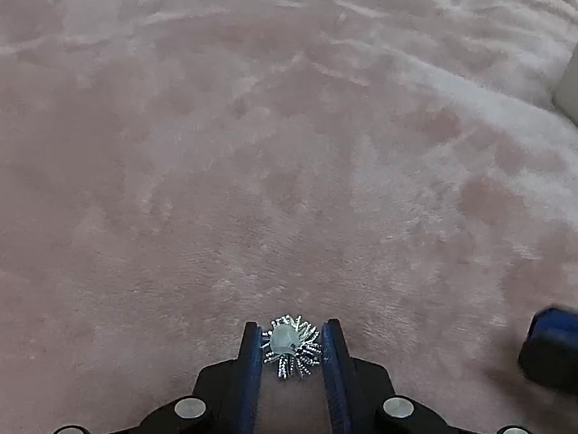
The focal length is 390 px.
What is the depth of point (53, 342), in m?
0.11
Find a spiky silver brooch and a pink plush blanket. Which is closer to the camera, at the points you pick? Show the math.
Spiky silver brooch: at (290, 342), depth ≈ 12.0 cm
Pink plush blanket: at (155, 111), depth ≈ 16.5 cm
Depths: 12.0 < 16.5
Closer: spiky silver brooch
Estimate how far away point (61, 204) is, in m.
0.14
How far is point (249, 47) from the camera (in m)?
0.19
